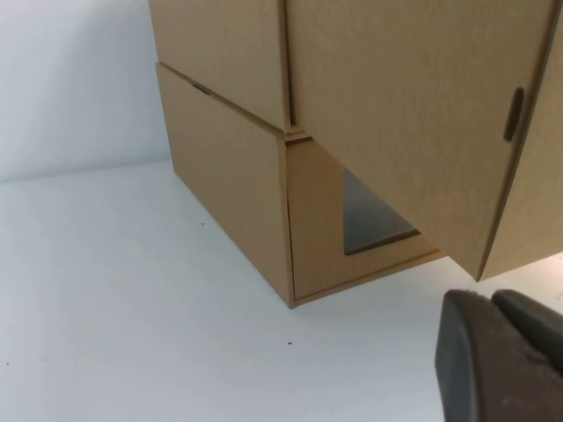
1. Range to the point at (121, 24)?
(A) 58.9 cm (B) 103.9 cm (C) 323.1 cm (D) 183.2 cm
A
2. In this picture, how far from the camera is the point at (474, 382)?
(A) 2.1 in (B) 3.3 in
B
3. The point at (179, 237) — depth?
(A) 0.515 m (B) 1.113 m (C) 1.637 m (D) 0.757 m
A
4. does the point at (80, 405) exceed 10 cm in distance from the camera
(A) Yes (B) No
A
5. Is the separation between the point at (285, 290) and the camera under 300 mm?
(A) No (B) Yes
A
